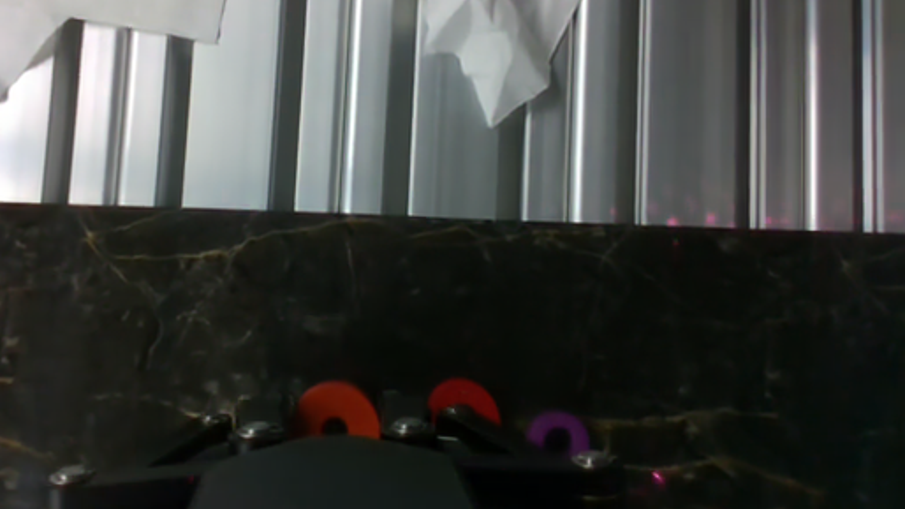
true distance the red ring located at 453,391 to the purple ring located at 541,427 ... 1.2 inches.
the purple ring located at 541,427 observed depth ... 10.3 inches.
